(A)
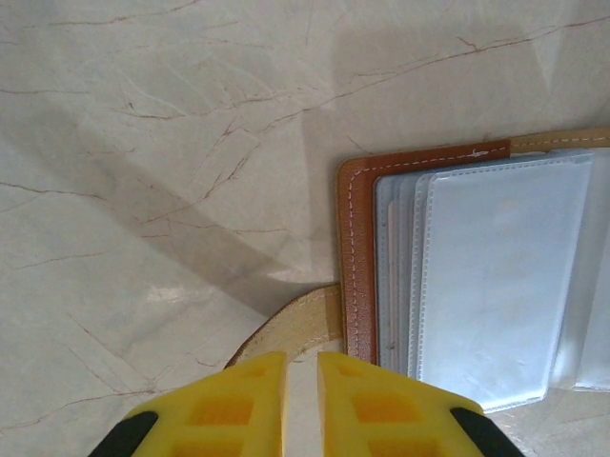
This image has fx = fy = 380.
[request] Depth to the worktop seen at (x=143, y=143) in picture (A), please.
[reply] 9.9 centimeters.
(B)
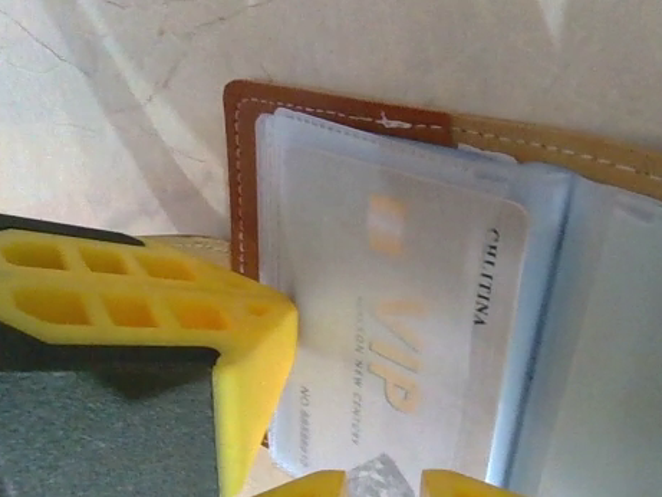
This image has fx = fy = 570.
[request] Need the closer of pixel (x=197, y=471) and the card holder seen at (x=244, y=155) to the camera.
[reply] Pixel (x=197, y=471).
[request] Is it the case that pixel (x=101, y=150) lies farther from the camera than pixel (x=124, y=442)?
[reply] Yes.
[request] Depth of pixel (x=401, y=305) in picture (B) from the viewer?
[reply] 10.9 centimeters.
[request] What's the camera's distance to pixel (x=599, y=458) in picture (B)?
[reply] 9.0 centimeters.
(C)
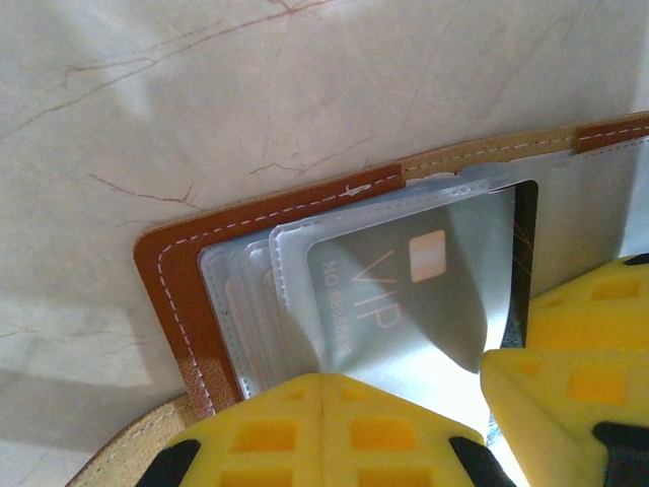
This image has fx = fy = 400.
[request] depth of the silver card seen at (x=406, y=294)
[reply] 9.0 centimeters.
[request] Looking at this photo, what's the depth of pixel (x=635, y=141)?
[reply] 9.7 centimeters.
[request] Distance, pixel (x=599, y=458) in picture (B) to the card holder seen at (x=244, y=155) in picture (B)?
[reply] 9.7 centimeters.
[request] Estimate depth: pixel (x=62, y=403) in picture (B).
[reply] 7.9 centimeters.
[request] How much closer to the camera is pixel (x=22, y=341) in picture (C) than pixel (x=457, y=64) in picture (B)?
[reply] 2.3 centimeters.
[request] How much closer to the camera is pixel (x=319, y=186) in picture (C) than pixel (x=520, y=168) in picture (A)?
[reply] 2.6 centimeters.
